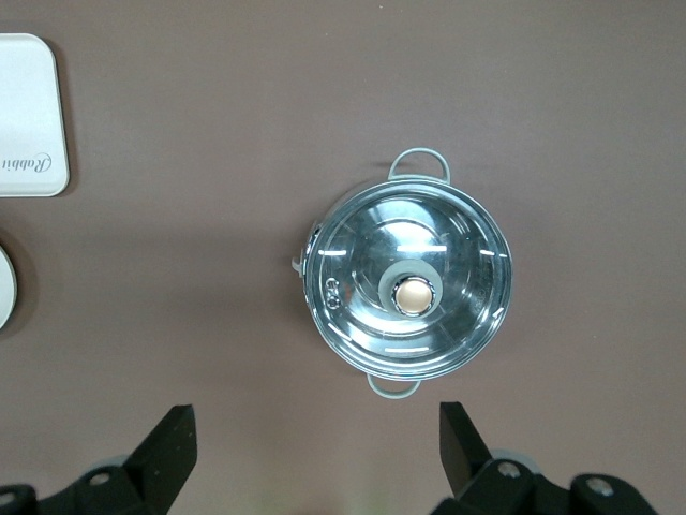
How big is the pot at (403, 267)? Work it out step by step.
Actual size ≈ 23.9 cm
Edges: (325, 341), (488, 215)
Size in pixels = √((488 − 325)² + (341 − 215)²) = 206 px
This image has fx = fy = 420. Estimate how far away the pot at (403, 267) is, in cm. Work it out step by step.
Depth = focal length × actual size / size in pixels = 420 × 23.9 / 206 = 48.7 cm
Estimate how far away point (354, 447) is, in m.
0.671
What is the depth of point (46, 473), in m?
0.693
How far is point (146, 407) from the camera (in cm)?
66.8
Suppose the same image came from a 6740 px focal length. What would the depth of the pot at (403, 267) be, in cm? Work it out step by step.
Depth = focal length × actual size / size in pixels = 6740 × 23.9 / 206 = 782.0 cm
